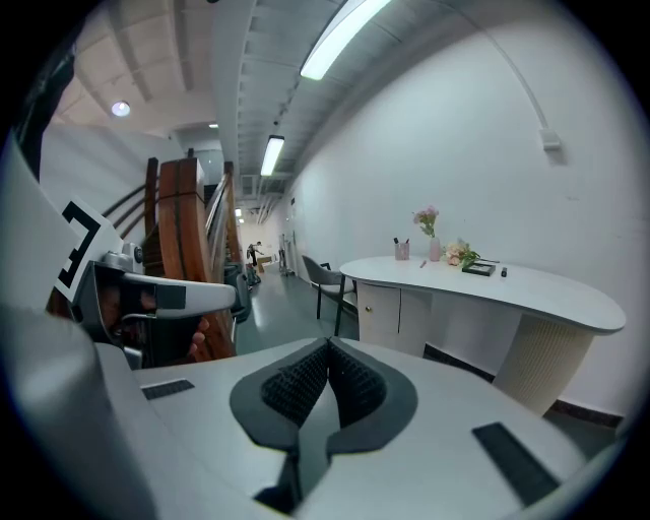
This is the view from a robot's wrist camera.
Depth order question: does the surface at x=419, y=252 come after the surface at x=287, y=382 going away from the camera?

yep

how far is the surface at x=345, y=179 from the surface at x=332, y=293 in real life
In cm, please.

About 126 cm apart.

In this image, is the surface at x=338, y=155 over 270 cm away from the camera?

nope

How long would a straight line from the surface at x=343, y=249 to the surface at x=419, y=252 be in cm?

About 100 cm, straight-line.

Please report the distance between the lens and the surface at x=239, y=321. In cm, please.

The surface at x=239, y=321 sits about 181 cm away.

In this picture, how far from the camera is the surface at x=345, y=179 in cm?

It's roughly 162 cm from the lens.

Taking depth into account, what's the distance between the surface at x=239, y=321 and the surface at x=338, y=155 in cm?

Looks like 247 cm.

